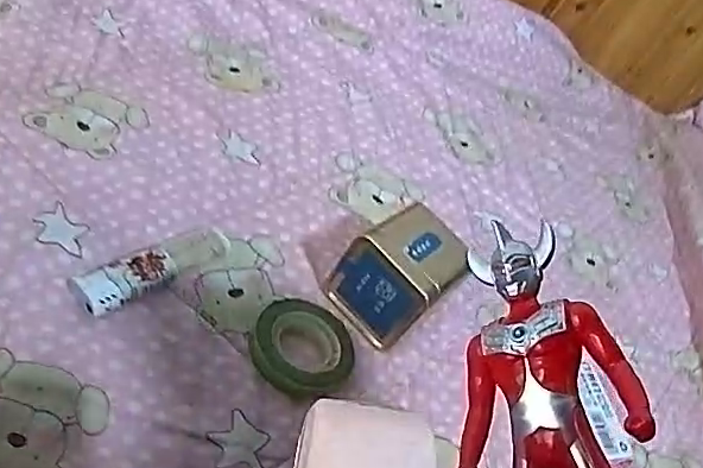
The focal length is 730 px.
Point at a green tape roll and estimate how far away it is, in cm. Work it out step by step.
Pixel: (298, 345)
Edge pixels: (253, 325), (350, 373)
Size in the image = sqrt((350 - 253)^2 + (373 - 325)^2) = 108 px
Physical size: about 4.9 cm
Depth = focal length * physical size / size in the image = 730 * 4.9 / 108 = 33.1 cm
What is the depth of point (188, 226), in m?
0.351
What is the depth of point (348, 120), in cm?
47.3
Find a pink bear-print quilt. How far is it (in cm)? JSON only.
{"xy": [133, 44], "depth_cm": 42.0}
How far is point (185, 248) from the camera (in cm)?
33.8
